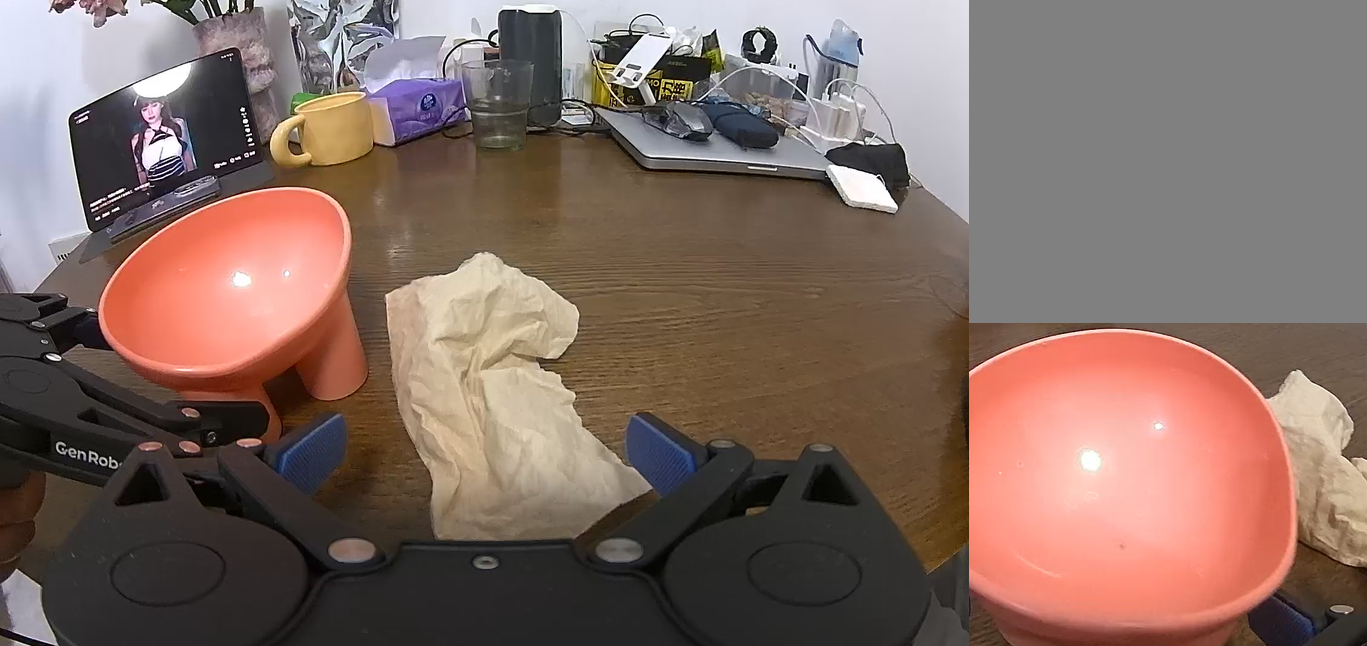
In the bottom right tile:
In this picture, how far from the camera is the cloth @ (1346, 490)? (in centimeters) Somewhere near 18.9cm.
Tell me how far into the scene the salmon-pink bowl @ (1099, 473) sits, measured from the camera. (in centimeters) Its depth is about 16.8cm.
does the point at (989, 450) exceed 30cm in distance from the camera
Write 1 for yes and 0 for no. 0
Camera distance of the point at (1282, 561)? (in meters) Approximately 0.115m.
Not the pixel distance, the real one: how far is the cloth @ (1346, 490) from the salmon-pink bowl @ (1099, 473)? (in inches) They're about 4.4in apart.
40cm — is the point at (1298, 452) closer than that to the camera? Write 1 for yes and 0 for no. 1
